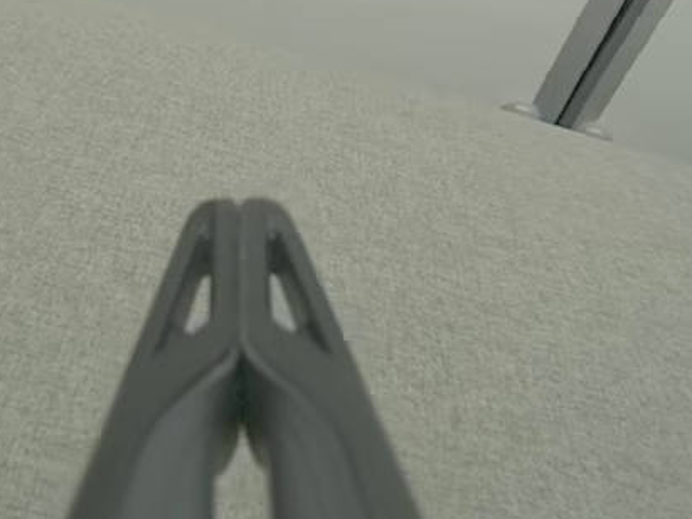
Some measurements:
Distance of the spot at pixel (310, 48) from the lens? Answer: 75.1 cm
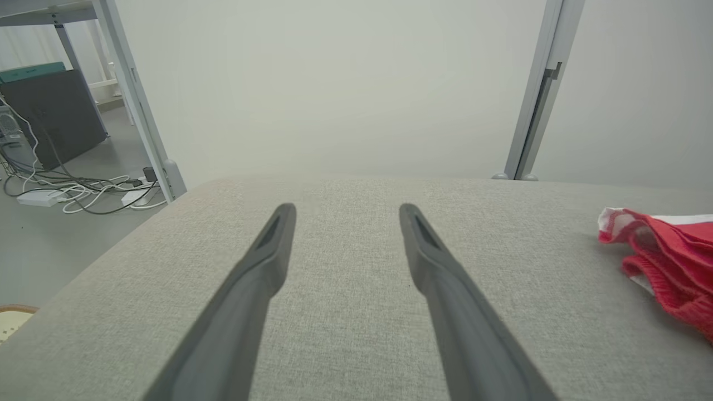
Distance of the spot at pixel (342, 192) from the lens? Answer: 39.3 cm
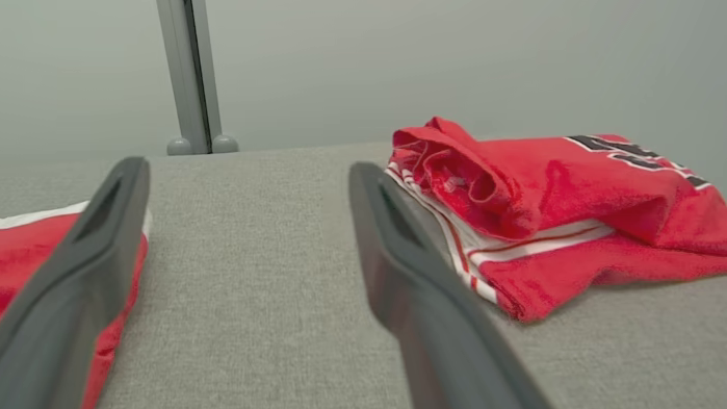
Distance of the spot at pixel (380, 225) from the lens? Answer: 9.3 cm
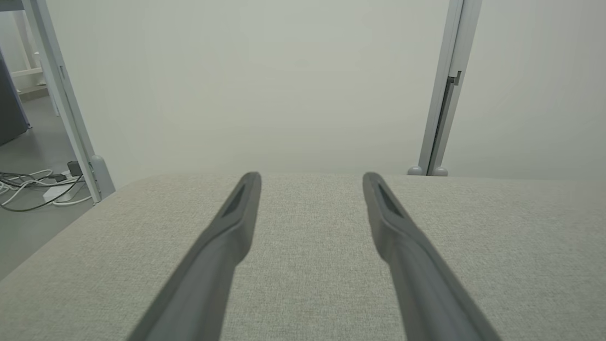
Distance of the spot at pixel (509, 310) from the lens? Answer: 22.4 cm
